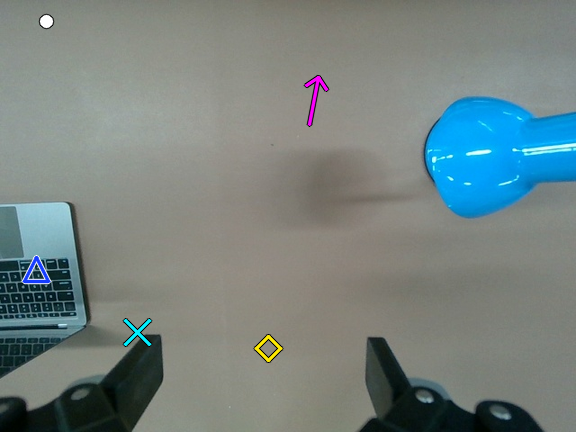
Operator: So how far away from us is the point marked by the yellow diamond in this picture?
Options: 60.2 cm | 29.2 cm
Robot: 60.2 cm
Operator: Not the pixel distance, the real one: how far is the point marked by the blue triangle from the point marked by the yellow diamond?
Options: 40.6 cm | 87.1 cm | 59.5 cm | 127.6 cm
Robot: 40.6 cm
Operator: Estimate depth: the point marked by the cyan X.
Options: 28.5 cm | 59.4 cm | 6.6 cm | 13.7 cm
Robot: 59.4 cm
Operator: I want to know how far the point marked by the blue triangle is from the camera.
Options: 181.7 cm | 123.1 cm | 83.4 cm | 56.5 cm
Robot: 56.5 cm
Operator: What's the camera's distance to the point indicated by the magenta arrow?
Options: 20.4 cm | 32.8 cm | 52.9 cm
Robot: 52.9 cm
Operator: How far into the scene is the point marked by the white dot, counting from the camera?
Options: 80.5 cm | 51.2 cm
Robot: 51.2 cm
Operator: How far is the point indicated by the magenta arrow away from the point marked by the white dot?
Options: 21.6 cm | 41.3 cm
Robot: 41.3 cm
